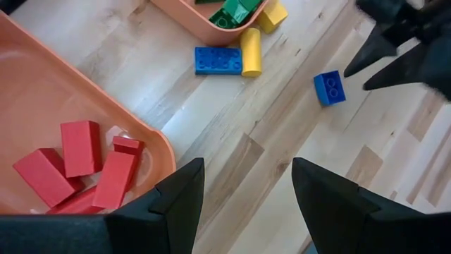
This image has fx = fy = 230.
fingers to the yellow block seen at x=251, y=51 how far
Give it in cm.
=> 23.9 cm
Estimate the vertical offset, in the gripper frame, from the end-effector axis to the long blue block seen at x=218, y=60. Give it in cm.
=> Up: 3.8 cm
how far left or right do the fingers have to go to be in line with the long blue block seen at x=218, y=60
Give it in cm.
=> Left: 2.4 cm
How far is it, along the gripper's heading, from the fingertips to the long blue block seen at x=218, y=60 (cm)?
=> 22.4 cm
